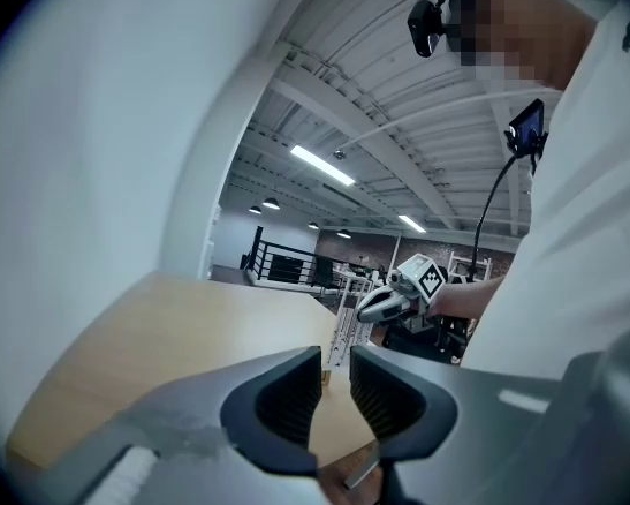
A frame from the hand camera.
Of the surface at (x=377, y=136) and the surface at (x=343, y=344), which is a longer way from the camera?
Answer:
The surface at (x=377, y=136).
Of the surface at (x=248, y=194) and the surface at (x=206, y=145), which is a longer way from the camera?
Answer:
The surface at (x=248, y=194).
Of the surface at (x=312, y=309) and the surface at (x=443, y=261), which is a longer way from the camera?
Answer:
The surface at (x=443, y=261).
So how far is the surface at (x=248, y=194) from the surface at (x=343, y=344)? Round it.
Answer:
4.9 m.
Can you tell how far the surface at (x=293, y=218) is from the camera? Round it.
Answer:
4.7 m.
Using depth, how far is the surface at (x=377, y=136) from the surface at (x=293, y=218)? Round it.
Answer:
3.1 m.
